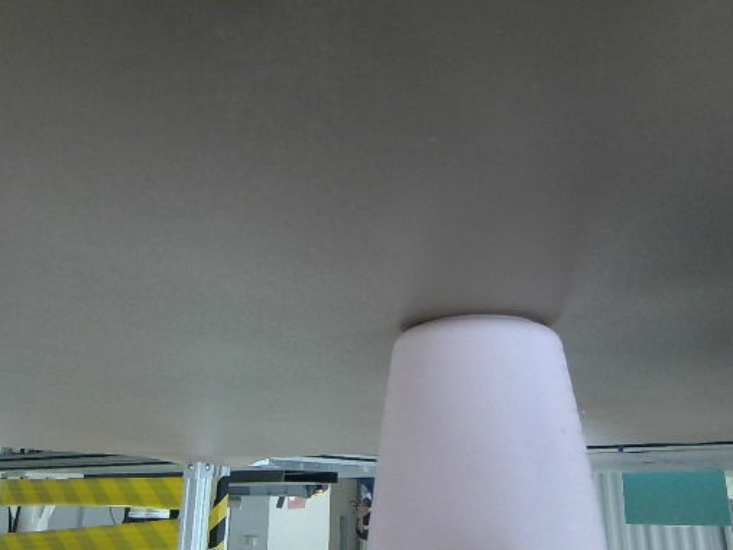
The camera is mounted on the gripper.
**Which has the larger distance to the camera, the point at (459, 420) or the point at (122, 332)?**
the point at (122, 332)

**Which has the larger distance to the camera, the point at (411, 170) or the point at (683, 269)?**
the point at (683, 269)

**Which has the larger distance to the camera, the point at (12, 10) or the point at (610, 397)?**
the point at (610, 397)

